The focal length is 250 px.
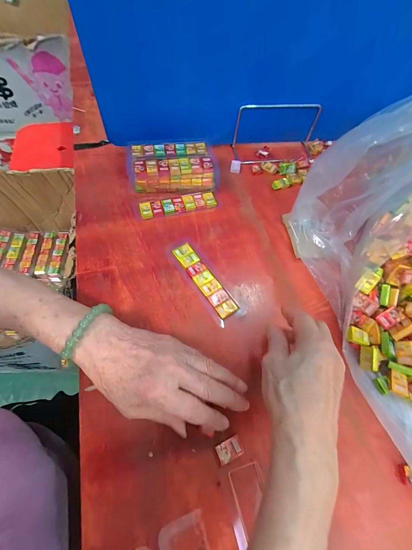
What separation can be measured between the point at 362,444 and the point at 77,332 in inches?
12.31

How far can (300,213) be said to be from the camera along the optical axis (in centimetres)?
36.1

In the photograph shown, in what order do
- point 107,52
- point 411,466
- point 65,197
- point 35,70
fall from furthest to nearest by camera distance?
point 35,70 > point 65,197 > point 107,52 > point 411,466

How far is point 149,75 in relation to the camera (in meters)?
0.319

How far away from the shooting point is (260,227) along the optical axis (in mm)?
398

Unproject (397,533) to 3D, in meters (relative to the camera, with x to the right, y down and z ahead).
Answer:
(0.176, 0.237, 0.234)

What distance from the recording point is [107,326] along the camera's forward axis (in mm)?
251

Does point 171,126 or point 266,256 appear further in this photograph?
point 171,126

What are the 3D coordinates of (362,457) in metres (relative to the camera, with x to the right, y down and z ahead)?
(0.162, 0.189, 0.263)

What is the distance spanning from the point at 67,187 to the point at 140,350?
0.480 meters

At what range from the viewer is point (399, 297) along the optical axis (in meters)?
0.301

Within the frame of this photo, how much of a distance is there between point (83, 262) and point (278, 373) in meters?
0.279

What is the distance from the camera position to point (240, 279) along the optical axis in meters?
0.351

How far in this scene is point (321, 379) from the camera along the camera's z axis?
0.641 ft

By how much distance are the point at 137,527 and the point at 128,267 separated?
266 mm

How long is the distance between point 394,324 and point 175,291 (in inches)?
10.31

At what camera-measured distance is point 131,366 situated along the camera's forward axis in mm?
226

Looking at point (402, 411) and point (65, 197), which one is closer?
point (402, 411)

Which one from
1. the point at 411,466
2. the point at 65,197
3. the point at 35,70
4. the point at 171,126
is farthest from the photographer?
the point at 35,70

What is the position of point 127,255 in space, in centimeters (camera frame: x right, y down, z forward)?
(-11.0, -2.7, 35.7)

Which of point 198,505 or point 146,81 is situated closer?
point 198,505

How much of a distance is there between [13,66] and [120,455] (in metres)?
1.169

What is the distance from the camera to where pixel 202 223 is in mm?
395
